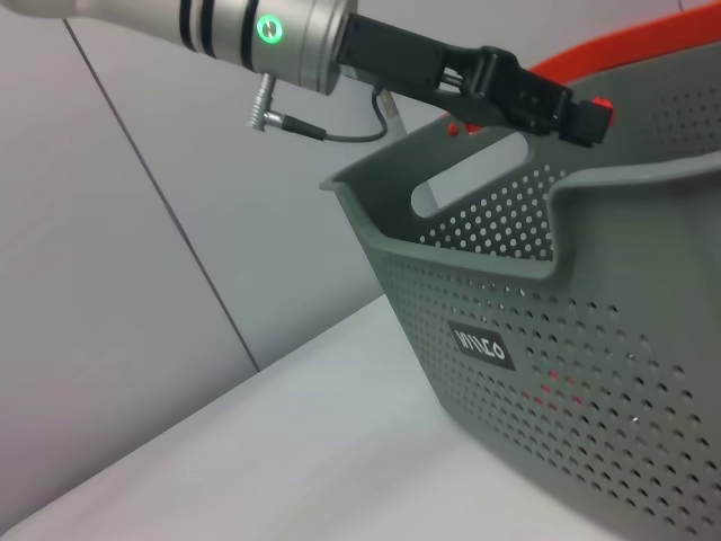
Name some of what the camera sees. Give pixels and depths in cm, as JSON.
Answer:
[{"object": "pale grey panelled wall", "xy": [136, 227], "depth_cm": 75.4}]

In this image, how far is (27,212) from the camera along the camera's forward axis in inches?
27.86

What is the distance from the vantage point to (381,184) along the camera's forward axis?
50.1 cm

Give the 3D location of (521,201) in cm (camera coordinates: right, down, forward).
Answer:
(12.4, -5.8, 54.8)

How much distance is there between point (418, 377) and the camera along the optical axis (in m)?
0.592

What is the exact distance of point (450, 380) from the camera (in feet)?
1.434

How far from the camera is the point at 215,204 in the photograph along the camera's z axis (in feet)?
2.564

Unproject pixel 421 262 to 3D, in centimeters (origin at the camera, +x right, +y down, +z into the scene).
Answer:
(2.8, -0.6, 35.0)

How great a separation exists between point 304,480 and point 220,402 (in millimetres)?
252

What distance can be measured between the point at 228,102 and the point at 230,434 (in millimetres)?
362

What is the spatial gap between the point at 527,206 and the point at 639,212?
0.353 metres

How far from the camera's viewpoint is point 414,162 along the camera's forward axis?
512 millimetres

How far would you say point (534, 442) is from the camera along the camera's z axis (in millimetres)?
356

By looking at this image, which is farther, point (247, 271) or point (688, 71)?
point (247, 271)

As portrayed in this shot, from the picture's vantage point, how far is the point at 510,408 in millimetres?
360

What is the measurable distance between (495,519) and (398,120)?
52.8 centimetres

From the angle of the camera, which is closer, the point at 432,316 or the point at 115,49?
the point at 432,316

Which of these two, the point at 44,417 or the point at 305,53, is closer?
the point at 305,53
